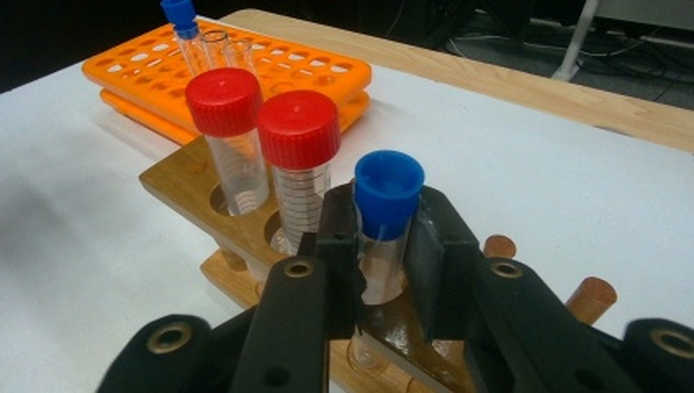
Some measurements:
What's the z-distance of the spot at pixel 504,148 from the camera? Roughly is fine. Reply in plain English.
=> Roughly 269 mm from the viewpoint.
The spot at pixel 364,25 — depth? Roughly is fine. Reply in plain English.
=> 1501 mm or so.
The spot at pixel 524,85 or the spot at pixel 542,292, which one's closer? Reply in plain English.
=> Should be the spot at pixel 542,292.
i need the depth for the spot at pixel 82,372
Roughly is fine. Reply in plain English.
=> Maybe 177 mm.
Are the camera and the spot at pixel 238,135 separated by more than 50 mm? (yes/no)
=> yes
